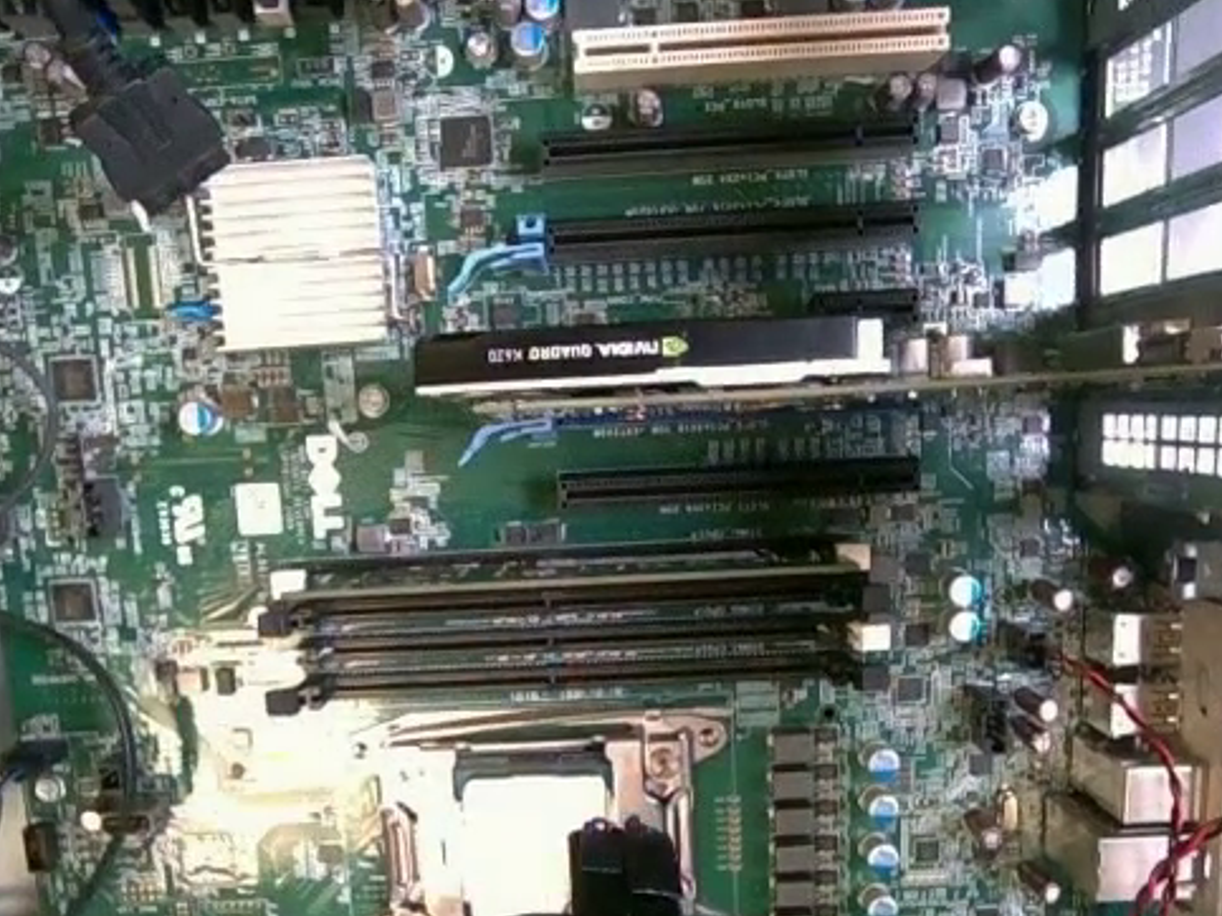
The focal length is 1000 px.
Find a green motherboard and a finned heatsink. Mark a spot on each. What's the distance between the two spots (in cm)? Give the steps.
Green motherboard: pixel (246, 466), depth ≈ 26.2 cm
Finned heatsink: pixel (292, 246), depth ≈ 24.3 cm
Difference in the image plane ≈ 5.4 cm
Depth difference = 26.2 − 24.3 = 1.9 cm
Straight-line distance = √(difference in the image plane² + depth difference²) = √(5.4² + 1.9²) = 5.7 cm
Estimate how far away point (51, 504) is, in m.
0.265
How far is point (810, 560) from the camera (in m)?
0.239
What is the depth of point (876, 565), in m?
0.254
